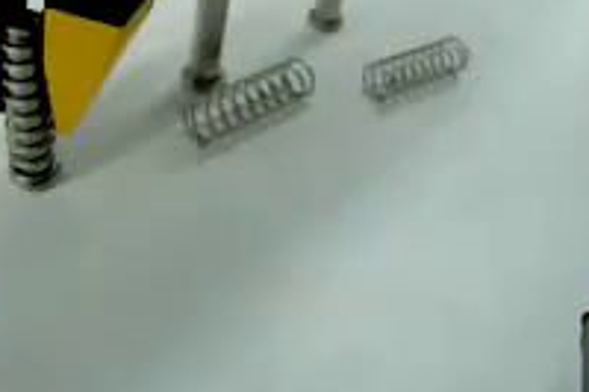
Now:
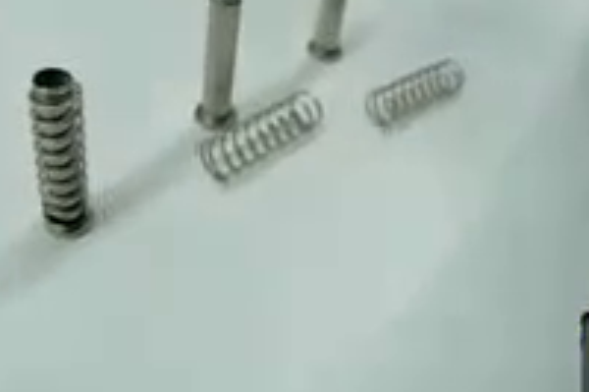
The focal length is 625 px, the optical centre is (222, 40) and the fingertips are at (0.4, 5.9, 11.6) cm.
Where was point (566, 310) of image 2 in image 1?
[565, 305]
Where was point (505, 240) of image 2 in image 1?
[501, 225]
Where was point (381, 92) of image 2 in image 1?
[379, 65]
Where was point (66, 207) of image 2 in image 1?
[33, 158]
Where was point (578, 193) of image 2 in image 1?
[580, 185]
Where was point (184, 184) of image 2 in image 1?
[161, 145]
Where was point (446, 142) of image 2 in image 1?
[443, 122]
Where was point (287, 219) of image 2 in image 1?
[272, 189]
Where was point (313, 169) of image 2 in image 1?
[302, 139]
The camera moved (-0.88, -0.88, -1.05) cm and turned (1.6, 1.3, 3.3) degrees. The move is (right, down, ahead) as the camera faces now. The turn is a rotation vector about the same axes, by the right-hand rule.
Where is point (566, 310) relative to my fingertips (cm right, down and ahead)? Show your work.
Same point in image 1: (565, 305)
Lens distortion: too large to triangulate
Depth ≈ 17.7 cm
Right of the camera ≈ 11.9 cm
Down from the camera ≈ 9.3 cm
From the fingertips = (right, down, depth) - fingertips = (11.9, 9.3, 17.7) - (0.4, 5.9, 11.6) = (11.5, 3.4, 6.1) cm
Between the fingers? no
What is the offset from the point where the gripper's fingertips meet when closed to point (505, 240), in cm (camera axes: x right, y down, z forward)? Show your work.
Same point in image 1: (501, 225)
Lens distortion: too large to triangulate
Depth ≈ 20.6 cm
Right of the camera ≈ 10.5 cm
Down from the camera ≈ 7.4 cm
From the fingertips = (right, down, depth) - fingertips = (10.5, 7.4, 20.6) - (0.4, 5.9, 11.6) = (10.1, 1.5, 9.0) cm
Between the fingers? no
